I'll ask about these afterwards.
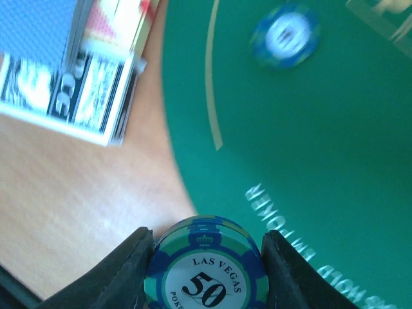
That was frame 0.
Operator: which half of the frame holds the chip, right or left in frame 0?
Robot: Right
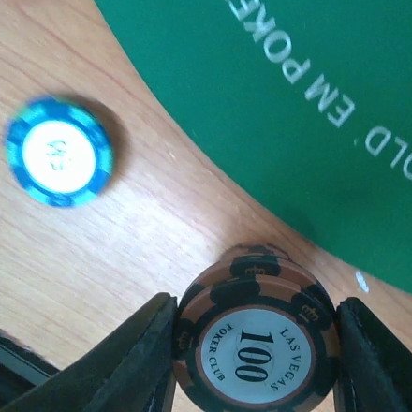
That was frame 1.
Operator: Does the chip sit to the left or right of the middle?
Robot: Left
